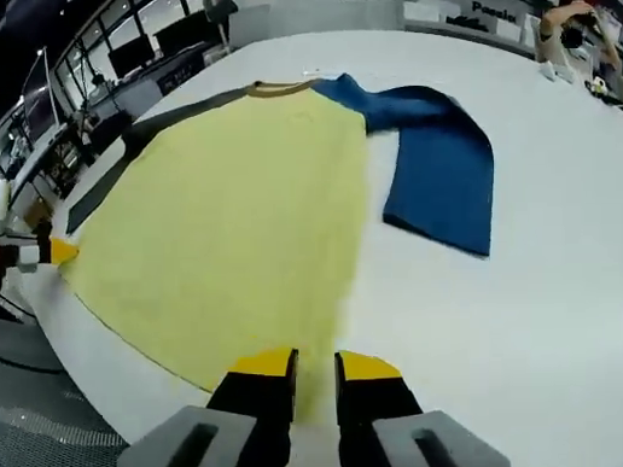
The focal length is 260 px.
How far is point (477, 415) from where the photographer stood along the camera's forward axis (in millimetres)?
94

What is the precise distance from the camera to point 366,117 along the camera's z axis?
0.252 meters

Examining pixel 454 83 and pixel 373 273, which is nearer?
pixel 373 273

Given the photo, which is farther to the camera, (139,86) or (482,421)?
(139,86)

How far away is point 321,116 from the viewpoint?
0.949 ft

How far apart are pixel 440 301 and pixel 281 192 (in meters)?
0.154

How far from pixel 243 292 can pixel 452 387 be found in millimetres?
148

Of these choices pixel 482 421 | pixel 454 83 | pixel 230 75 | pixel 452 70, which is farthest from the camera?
pixel 230 75

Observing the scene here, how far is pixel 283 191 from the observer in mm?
222

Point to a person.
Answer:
(580, 35)

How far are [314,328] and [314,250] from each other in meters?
0.057

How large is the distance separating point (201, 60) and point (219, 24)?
1.532 feet

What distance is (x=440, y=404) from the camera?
0.105 m

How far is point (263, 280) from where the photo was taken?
0.172 m

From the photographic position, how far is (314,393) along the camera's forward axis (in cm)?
12.3

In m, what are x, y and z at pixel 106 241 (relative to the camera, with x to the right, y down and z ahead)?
(-0.243, 0.009, 0.232)

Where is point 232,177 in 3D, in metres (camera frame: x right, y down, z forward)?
(-0.080, -0.057, 0.247)

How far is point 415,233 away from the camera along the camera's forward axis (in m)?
0.177
